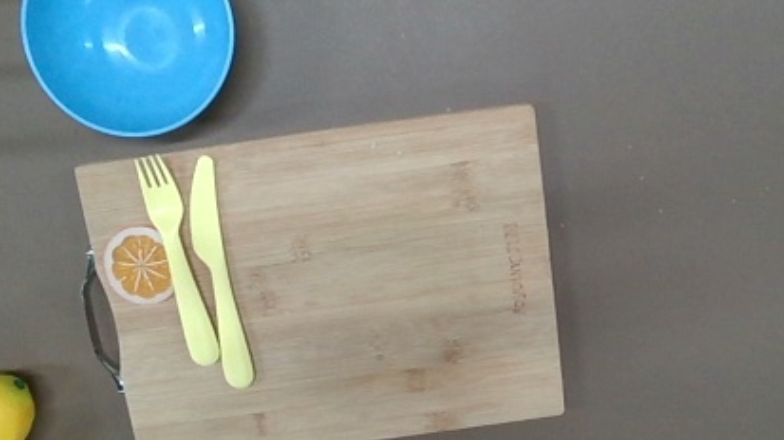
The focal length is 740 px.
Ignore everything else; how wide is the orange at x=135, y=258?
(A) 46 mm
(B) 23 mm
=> (A) 46 mm
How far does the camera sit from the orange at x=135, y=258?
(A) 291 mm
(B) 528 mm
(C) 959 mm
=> (B) 528 mm
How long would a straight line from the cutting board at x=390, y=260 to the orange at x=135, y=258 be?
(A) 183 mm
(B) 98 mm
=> (A) 183 mm
